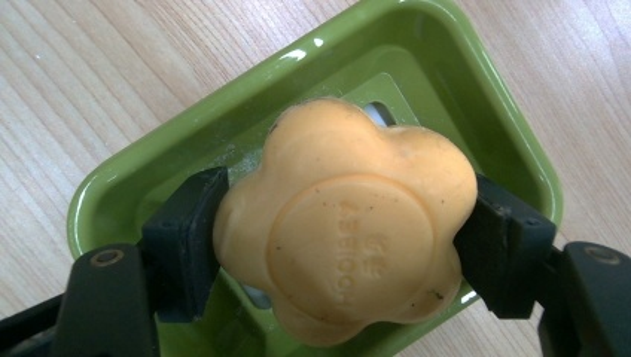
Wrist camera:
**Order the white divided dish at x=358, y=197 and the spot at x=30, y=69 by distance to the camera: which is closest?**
Not visible.

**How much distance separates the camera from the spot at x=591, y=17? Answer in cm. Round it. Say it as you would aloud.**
Thirteen centimetres.

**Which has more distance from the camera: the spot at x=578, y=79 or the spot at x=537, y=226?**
The spot at x=578, y=79.

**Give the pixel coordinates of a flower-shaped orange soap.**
x=343, y=223

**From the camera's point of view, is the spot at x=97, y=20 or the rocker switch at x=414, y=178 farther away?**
No rocker switch in view.

